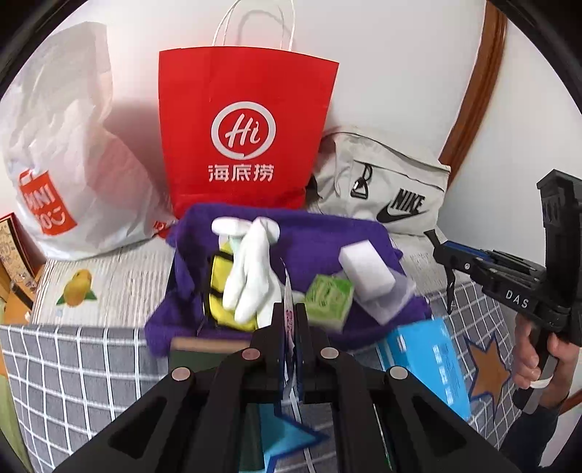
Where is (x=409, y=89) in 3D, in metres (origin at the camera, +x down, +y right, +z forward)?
(-0.381, 0.286, 0.358)

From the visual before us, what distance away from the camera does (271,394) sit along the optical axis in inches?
2.43

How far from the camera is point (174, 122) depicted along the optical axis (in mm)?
225

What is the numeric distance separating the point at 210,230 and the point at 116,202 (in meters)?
0.150

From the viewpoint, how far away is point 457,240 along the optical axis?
1.862 ft

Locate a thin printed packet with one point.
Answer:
(289, 309)

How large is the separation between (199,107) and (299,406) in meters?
0.368

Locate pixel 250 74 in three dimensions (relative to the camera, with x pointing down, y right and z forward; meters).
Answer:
(-0.213, -0.044, 0.203)

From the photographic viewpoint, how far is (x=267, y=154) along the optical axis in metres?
0.294

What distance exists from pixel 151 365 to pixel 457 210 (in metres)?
0.825

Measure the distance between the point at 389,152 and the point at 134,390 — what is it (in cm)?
51.5

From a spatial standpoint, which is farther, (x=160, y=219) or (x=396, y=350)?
(x=160, y=219)

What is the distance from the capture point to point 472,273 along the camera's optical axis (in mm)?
140

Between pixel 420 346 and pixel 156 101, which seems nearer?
pixel 420 346

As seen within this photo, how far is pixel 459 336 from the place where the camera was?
28.8cm

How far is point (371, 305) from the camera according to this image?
0.293 m

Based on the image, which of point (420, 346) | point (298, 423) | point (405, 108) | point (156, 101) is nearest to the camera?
point (298, 423)

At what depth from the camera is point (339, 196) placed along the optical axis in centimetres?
37.9
